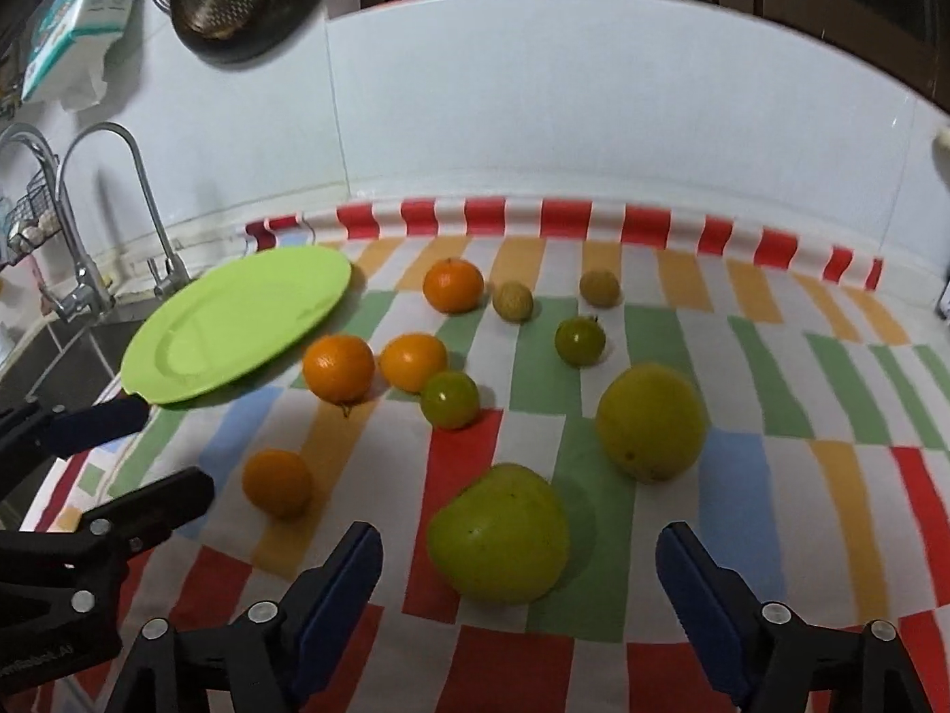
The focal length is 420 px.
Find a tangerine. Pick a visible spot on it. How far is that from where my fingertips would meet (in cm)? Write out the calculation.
Where the fingertips would meet: at (522, 525), depth ≈ 12.9 cm
Tangerine: at (454, 280), depth ≈ 26.4 cm
Ahead = object depth − fingertip depth = 26.4 − 12.9 = 13.5 cm
Right of the fingertips ≈ -4.4 cm
Down from the fingertips ≈ -12.1 cm
Straight-line distance = √(ahead² + right² + down²) = √(13.5² + (-4.4)² + (-12.1)²) = 18.7 cm
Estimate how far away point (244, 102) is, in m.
0.290
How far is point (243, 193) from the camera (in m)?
0.375
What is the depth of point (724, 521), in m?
0.166
